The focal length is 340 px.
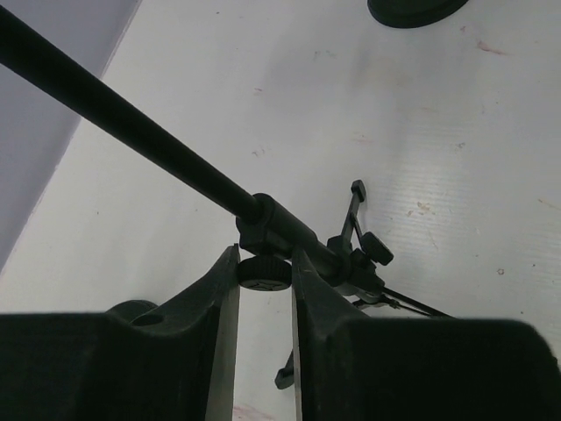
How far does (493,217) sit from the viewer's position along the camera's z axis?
0.258 metres

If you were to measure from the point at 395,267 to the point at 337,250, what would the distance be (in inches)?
4.08

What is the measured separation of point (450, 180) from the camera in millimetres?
280

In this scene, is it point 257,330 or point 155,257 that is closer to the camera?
point 257,330

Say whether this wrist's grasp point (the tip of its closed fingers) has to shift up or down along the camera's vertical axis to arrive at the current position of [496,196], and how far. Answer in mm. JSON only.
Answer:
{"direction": "up", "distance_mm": 33}

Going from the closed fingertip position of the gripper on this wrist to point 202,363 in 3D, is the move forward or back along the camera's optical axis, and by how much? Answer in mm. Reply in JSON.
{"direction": "back", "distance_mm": 69}

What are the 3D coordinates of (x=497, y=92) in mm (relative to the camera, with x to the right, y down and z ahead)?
(182, -104, 289)

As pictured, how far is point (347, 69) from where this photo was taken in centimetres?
36.1

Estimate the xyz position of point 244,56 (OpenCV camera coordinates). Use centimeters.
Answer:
(-4.9, -20.1, 43.4)

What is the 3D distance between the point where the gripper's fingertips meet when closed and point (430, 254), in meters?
0.170

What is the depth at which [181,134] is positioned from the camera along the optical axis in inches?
16.99

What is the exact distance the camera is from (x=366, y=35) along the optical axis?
366 mm

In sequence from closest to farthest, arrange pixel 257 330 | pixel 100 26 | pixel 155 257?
pixel 257 330
pixel 155 257
pixel 100 26

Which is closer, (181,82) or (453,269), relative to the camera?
(453,269)

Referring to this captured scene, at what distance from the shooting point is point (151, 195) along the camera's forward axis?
41.7 centimetres

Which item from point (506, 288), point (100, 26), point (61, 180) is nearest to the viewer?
point (506, 288)

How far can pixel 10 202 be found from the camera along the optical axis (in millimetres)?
495

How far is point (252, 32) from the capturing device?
17.47 inches

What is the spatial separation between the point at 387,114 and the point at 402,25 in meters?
0.103

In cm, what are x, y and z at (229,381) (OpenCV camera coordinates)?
(-1.9, 5.8, 11.8)

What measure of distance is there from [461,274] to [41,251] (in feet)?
1.681

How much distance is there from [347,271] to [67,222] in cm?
43.3

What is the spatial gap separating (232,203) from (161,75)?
446mm

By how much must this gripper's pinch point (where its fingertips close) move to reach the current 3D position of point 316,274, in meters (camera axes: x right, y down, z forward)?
(0.017, 0.001, -0.037)

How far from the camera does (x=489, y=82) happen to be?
0.294 m

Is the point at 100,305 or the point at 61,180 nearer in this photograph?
the point at 100,305

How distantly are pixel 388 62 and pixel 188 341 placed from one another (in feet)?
1.152
